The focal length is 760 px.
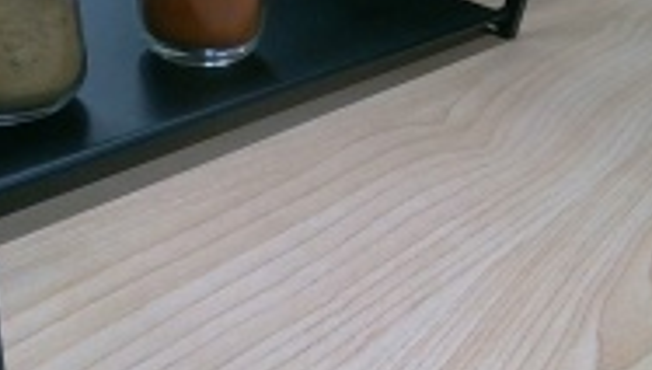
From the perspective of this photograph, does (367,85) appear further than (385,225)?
Yes

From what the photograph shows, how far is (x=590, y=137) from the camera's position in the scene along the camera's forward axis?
375mm

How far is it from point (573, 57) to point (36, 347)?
1.214ft

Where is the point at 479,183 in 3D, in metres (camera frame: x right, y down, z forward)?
(0.063, 0.000, 0.322)

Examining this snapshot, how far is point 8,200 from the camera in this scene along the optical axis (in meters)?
0.256

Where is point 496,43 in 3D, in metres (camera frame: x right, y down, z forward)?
(0.102, -0.084, 0.474)

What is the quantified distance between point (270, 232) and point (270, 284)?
3.0 cm

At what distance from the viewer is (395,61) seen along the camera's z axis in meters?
0.407

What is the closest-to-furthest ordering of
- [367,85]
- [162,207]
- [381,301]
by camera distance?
[381,301] → [162,207] → [367,85]

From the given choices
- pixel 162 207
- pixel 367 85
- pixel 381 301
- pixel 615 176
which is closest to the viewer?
pixel 381 301

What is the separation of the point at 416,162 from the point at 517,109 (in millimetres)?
89

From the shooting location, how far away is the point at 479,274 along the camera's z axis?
267 mm

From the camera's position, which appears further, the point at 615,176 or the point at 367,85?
the point at 367,85

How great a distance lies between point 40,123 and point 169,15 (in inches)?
3.35

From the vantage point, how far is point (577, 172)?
0.343 meters

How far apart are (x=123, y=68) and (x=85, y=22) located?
0.061m

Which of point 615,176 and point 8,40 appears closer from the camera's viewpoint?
point 8,40

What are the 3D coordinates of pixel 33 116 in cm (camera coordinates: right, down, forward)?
(-11.4, -2.6, 29.0)

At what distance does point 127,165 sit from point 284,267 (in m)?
0.082

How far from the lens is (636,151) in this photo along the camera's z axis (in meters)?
0.370

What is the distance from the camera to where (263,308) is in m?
0.235

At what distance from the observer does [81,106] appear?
31.4 cm

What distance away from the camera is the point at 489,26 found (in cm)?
48.5
